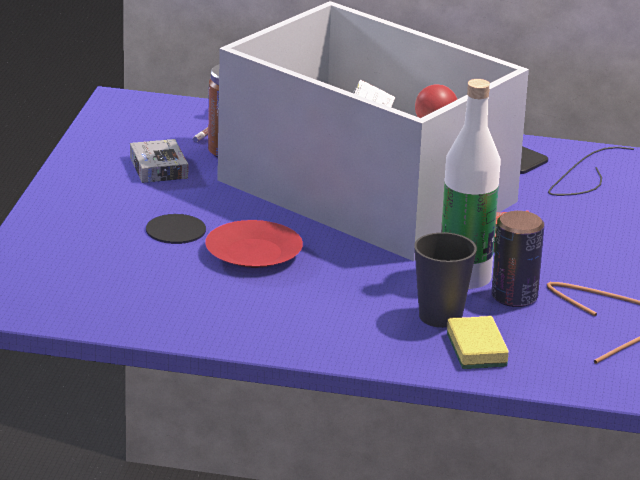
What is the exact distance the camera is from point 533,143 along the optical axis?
3706 millimetres

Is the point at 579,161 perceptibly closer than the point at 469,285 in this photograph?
No

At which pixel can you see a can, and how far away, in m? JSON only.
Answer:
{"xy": [517, 258], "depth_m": 3.192}

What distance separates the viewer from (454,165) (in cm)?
319.7

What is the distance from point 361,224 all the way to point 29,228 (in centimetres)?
48.7

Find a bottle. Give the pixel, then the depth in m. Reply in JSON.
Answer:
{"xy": [473, 183], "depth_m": 3.196}

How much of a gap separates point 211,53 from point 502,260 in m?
0.977

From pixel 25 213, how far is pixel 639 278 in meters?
0.908

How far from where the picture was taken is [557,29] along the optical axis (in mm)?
3859

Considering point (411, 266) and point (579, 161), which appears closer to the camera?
point (411, 266)

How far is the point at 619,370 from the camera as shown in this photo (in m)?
3.090

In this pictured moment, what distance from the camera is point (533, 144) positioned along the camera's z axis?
3.703 metres

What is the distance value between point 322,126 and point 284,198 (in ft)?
0.513

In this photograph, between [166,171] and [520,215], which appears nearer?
[520,215]

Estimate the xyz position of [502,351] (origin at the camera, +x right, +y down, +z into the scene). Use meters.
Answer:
(0.243, 0.148, 3.076)

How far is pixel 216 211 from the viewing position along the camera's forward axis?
3.458m

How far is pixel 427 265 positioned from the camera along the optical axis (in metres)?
3.125

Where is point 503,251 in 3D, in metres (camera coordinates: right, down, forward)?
(0.254, 0.016, 3.197)

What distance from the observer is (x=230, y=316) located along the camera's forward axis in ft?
10.437
